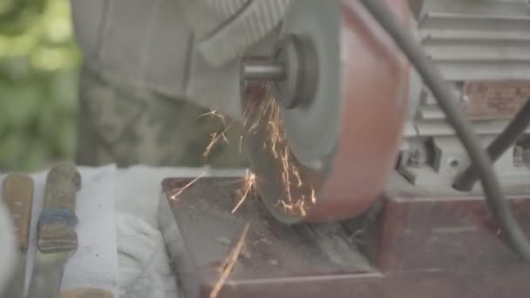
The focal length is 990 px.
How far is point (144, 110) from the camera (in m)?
1.151
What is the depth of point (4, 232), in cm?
68.8
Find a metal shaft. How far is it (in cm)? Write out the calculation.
Location: (262, 71)
Edge pixels: (241, 69), (284, 71)
Apparent size = √((284 − 241)² + (71 − 69)²) = 43 px
True size ≈ 3.5 cm
Depth = focal length × true size / apparent size = 990 × 3.5 / 43 = 80.6 cm
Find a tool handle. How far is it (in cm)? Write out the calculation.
Location: (62, 187)
Edge pixels: (57, 208), (68, 164)
Apparent size = √((68 − 57)² + (208 − 164)²) = 45 px
True size ≈ 4.5 cm
Depth = focal length × true size / apparent size = 990 × 4.5 / 45 = 99.0 cm
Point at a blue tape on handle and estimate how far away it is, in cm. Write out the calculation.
Location: (57, 216)
Edge pixels: (38, 217), (77, 217)
Apparent size = 77 − 38 = 39 px
True size ≈ 3.5 cm
Depth = focal length × true size / apparent size = 990 × 3.5 / 39 = 88.8 cm
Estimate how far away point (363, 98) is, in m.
0.733
